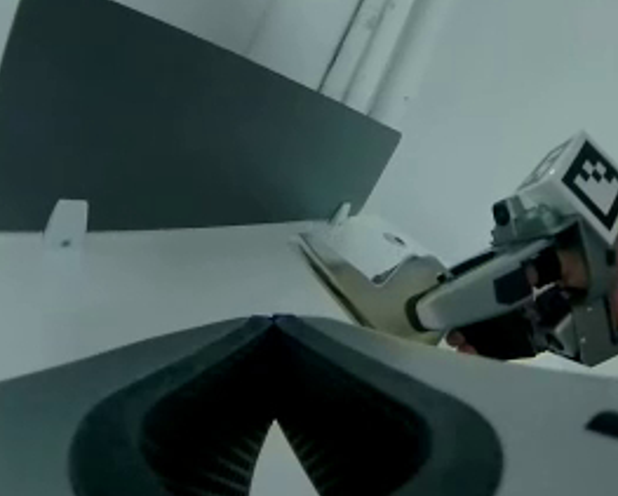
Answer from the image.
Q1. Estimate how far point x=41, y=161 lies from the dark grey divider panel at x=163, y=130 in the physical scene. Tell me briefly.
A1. Straight line: 0.136 metres.

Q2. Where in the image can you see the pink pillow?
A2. I don't see any pink pillow in this image.

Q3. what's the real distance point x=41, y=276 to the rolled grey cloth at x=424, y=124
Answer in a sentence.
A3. The camera can't see the rolled grey cloth from here.

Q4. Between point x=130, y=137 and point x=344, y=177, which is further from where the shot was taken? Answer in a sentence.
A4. I think point x=344, y=177.

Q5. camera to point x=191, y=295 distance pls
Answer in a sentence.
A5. It's 0.415 metres away.

